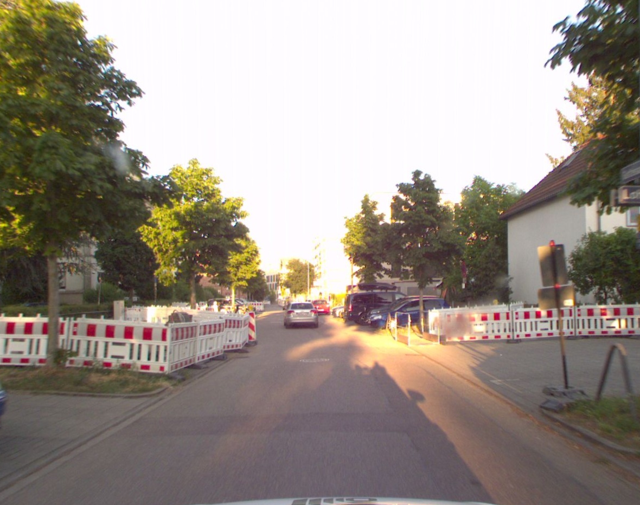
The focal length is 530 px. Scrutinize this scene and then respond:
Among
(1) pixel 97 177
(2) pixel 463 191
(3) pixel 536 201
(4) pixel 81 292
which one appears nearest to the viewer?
(1) pixel 97 177

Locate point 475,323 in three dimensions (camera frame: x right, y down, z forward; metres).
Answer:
(6.15, 2.82, 20.55)

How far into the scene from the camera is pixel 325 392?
856 cm

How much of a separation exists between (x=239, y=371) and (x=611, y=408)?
25.4 feet

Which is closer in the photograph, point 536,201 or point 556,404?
point 556,404

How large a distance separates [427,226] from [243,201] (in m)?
8.18

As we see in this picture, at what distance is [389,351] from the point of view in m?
15.6

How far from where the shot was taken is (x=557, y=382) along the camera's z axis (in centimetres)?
908

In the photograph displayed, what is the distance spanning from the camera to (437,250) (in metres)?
23.4

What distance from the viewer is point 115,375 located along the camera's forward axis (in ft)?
31.9

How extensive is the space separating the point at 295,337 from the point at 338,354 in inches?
278

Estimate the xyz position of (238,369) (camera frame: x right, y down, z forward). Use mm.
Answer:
(-1915, 2727, 12175)

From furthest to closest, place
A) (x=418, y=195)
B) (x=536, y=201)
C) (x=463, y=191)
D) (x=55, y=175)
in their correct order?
(x=463, y=191) → (x=536, y=201) → (x=418, y=195) → (x=55, y=175)

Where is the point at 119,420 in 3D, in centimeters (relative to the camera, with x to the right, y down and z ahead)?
(-271, 225, 696)

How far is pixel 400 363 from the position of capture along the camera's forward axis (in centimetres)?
1249

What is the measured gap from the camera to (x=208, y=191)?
878 inches

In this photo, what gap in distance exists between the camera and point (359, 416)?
666 cm

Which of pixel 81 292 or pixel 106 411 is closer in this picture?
pixel 106 411

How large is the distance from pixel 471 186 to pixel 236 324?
21579 millimetres

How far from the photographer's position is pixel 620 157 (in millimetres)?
8012

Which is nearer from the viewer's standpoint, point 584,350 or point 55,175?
point 55,175

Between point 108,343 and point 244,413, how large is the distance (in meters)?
5.47

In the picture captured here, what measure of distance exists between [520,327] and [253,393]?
47.6ft
